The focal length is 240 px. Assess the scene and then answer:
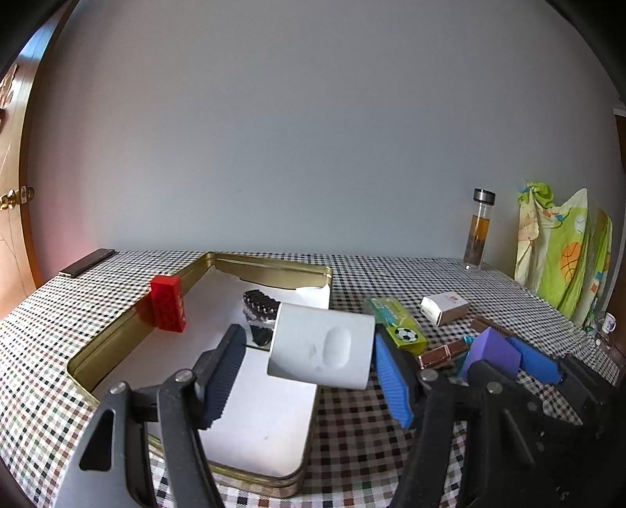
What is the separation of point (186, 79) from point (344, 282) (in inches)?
22.11

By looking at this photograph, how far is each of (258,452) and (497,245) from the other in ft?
2.638

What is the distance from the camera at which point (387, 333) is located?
0.101m

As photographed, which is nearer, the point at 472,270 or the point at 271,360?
the point at 271,360

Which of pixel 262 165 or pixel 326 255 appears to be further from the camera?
pixel 326 255

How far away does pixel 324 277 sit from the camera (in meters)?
0.330

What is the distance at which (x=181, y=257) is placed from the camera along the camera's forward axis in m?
0.461

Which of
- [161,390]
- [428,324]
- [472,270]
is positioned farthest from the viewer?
[472,270]

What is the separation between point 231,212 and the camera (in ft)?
1.629

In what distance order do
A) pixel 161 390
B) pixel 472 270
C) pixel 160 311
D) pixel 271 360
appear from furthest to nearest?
pixel 472 270, pixel 160 311, pixel 271 360, pixel 161 390

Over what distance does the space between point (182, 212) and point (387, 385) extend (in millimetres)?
538

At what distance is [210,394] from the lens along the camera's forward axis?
68 mm

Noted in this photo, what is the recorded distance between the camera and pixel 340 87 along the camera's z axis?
0.407 m

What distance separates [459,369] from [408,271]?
0.299 m

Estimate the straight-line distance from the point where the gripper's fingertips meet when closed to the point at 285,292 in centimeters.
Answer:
21.4

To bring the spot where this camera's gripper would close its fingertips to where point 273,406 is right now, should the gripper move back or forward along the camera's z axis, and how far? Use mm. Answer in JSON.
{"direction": "forward", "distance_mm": 35}

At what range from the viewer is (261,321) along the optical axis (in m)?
0.231

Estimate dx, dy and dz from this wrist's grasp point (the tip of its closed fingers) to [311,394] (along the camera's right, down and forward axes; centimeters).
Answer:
(0.4, 7.2, 4.9)

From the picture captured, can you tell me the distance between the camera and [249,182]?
47.6cm

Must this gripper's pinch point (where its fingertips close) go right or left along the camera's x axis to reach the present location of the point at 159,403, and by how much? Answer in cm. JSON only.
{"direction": "left", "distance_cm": 4.6}

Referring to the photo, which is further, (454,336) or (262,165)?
(262,165)

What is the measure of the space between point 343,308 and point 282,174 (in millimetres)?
310

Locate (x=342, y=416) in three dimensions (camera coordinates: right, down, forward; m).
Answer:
(0.030, 0.122, 0.167)

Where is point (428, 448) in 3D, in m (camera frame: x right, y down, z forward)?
(0.031, 0.047, 0.042)

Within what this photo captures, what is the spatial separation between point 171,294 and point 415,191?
53.4 centimetres

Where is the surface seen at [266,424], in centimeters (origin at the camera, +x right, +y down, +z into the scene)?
(-2.9, 11.7, 14.8)

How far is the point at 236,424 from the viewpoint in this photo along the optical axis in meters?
0.145
